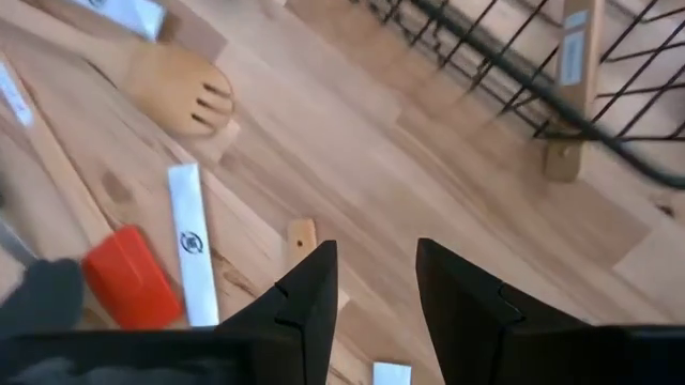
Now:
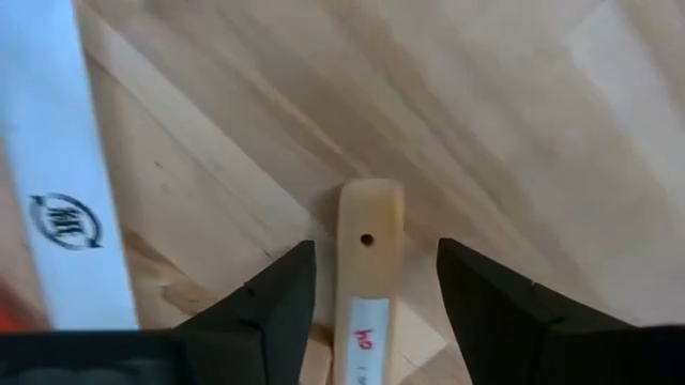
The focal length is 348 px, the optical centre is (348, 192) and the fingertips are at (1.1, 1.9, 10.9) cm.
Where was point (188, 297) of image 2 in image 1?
[234, 277]
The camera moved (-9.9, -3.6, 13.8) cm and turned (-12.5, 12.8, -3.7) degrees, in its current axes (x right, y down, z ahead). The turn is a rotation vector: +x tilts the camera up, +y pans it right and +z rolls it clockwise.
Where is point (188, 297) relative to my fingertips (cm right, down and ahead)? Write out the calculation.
Same point in image 1: (234, 277)
Lens distortion: small
Corrected for the turn = (234, 277) rotated by (12.5, -12.8, 3.7) degrees = (141, 193)
Shift in y = 193 − 297 = -104 px
Pixels from centre = 193 − 192 = 1 px
Depth = (focal length × move down − pixels from centre × move ahead) ÷ shift = (348 × (-3.6) − 1 × 13.8) ÷ (-104) = (-1252.8 − 13.8) ÷ (-104) = -1266.6 ÷ (-104) = 12.2 cm
Right of the camera = (x − centre x) × depth ÷ focal length = (188 − 348) × 12.2 ÷ 348 = -5.6 cm
Down from the camera = (y − centre y) × depth ÷ focal length = (297 − 192) × 12.2 ÷ 348 = 3.7 cm
Offset = (right, down, depth) − fingertips = (-5.6, 3.7, 12.2) − (1.1, 1.9, 10.9) = (-6.7, 1.8, 1.3) cm
Between the fingers? no
